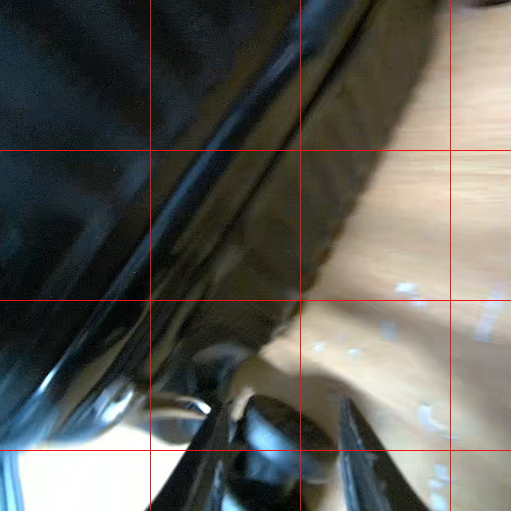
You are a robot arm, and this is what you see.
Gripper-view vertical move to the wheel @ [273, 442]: Down.
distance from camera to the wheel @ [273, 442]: 127mm.
